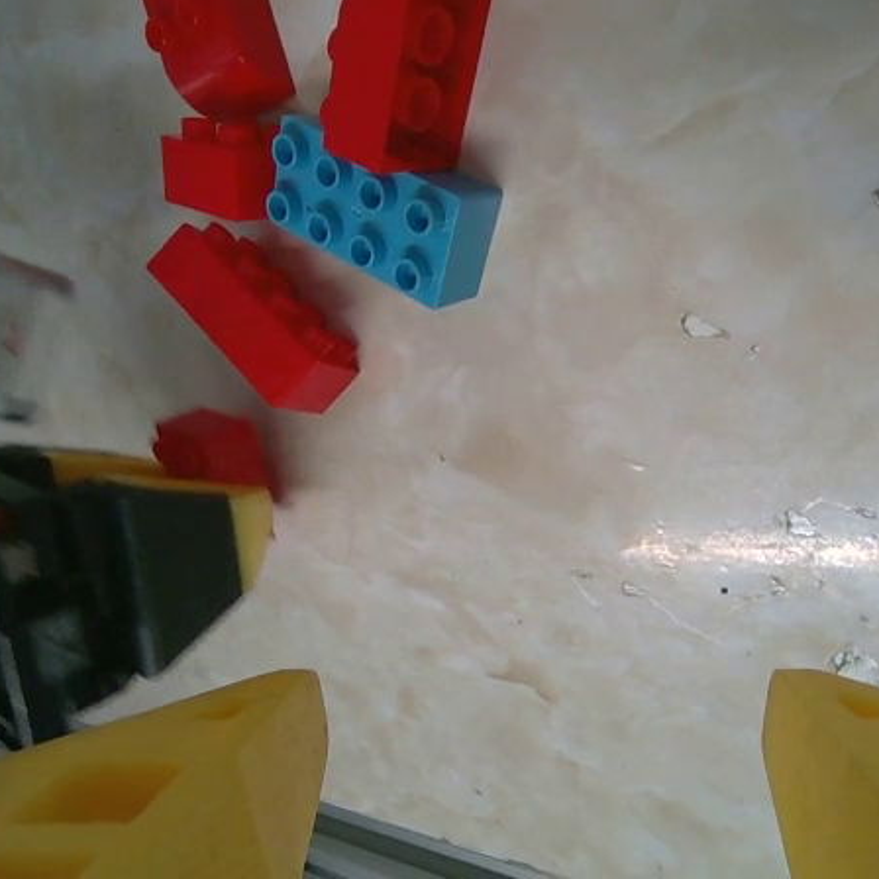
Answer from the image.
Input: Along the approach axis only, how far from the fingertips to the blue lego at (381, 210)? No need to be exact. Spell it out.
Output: five inches
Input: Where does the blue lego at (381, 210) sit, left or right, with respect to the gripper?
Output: left
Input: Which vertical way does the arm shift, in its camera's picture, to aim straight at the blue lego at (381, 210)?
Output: up
